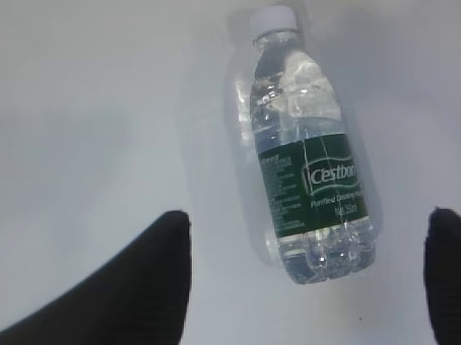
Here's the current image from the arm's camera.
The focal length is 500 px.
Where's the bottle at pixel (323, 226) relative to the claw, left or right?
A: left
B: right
B
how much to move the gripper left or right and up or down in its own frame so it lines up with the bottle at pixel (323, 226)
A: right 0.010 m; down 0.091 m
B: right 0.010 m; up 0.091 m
A
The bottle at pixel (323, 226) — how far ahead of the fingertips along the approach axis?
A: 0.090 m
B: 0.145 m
B
